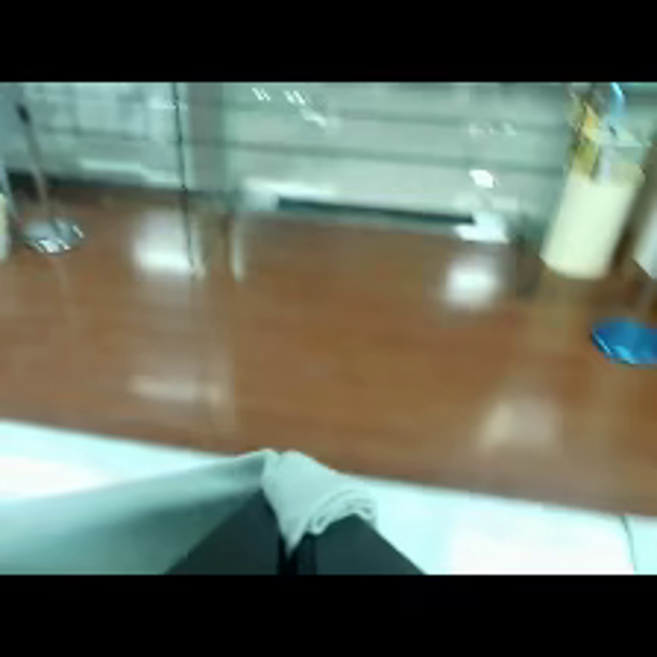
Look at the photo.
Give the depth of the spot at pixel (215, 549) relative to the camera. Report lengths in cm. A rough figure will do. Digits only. 14
